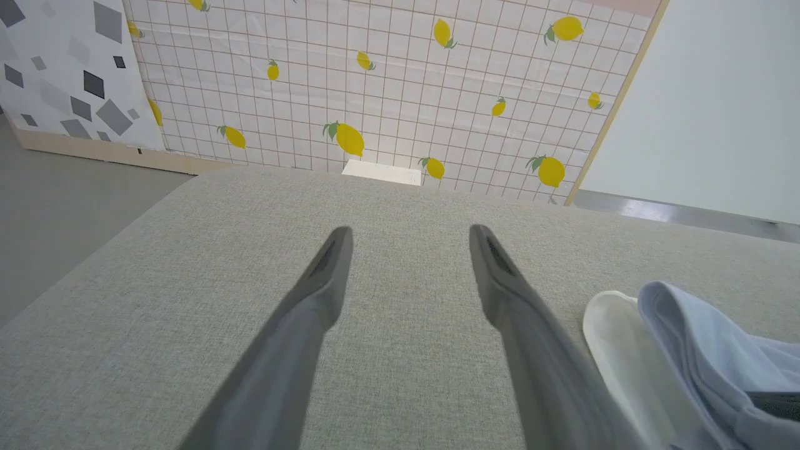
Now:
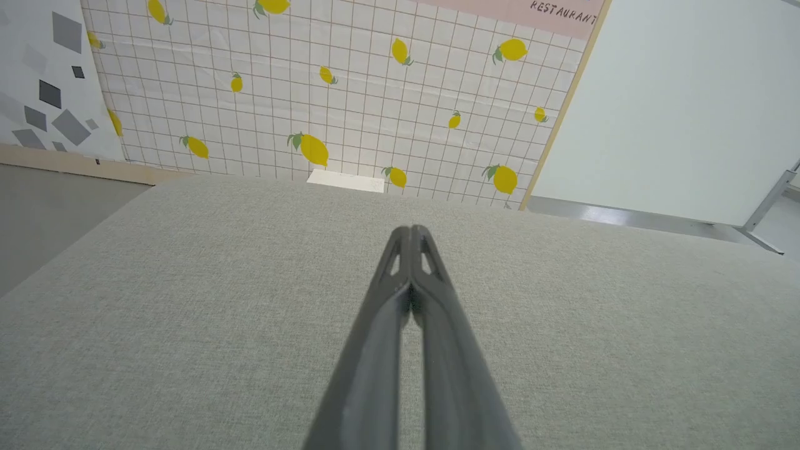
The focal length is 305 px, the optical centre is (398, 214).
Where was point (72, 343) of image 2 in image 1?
[108, 357]
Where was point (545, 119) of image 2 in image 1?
[599, 105]
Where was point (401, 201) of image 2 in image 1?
[452, 197]
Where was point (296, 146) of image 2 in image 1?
[332, 136]
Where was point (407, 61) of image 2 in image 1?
[450, 44]
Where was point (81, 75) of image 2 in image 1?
[122, 65]
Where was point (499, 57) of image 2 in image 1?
[551, 37]
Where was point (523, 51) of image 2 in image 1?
[579, 30]
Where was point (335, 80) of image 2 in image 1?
[373, 65]
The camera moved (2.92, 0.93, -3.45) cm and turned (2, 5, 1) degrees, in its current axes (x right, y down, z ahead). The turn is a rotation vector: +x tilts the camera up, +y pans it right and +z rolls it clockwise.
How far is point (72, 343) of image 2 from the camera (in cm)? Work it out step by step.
Same point in image 1: (108, 357)
Lens distortion: too large to triangulate
Depth ~ 18.9 cm
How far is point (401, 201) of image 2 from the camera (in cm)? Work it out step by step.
Same point in image 1: (452, 197)
Lens distortion: small
Without the rotation = (452, 197) rotated by (-2, -5, -1) degrees = (425, 207)
Shift in x = 425 - 401 = 24 px
Pixels from centre = 425 - 398 = 27 px
Depth = (focal length * move right - pixels from centre * move ahead) / shift = (305 * 2.92 - 27 * (-3.45)) / 24 = (890.6 - (-93.15)) / 24 = 983.75 / 24 = 41.0 cm
